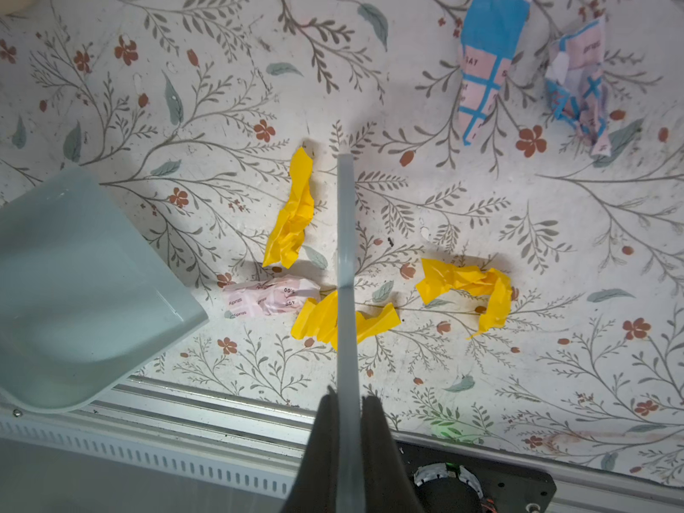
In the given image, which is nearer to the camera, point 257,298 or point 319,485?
point 319,485

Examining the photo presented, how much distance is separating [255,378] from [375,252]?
172 mm

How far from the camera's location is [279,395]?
29.0 centimetres

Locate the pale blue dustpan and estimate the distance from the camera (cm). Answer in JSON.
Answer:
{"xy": [55, 289], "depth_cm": 22.6}

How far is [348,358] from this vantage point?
0.313 ft

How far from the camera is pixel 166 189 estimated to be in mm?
231

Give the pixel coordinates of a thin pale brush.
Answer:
[346, 245]

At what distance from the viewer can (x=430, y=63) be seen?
0.572 feet

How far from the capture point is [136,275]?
242 mm

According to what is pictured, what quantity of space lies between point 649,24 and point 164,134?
0.31 meters

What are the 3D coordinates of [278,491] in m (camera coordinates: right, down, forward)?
(-0.073, 0.253, 0.338)

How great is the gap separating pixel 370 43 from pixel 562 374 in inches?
11.04

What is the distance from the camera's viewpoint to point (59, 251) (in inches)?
8.70

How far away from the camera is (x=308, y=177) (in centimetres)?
20.5

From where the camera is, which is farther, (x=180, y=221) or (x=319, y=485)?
(x=180, y=221)

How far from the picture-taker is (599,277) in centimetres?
20.4

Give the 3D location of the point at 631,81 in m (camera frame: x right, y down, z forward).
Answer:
(0.172, -0.098, 0.162)

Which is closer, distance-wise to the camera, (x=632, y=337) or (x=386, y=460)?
(x=386, y=460)

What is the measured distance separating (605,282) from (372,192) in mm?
182
